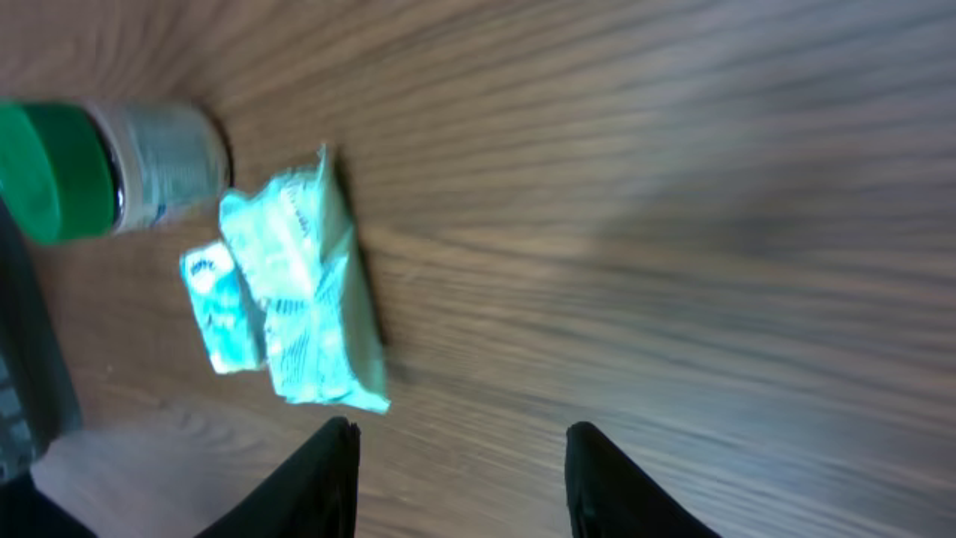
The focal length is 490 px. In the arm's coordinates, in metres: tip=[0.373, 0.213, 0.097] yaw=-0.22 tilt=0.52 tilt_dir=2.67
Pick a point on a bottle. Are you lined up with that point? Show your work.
Bottle: pixel (111, 166)
Where the gripper would land: (611, 286)
Error right in the picture ≈ -0.220 m
Error up in the picture ≈ 0.038 m
Picture right, in the arm's axes = (cos(yaw), sin(yaw)) = (cos(-0.22), sin(-0.22)) = (0.976, -0.218)
Picture up, in the arm's axes = (-sin(yaw), cos(yaw)) = (0.218, 0.976)
Move = error right × picture right + error up × picture up = -0.220 × (0.976, -0.218) + 0.038 × (0.218, 0.976) = (-0.206, 0.085) m
Target = tip + move = (0.373, 0.213) + (-0.206, 0.085) = (0.167, 0.298) m
Length of the move = √((-0.206)² + 0.085²) = 0.223 m
Lined up (within 0.02 m)? 0.223 ≥ 0.02, so no
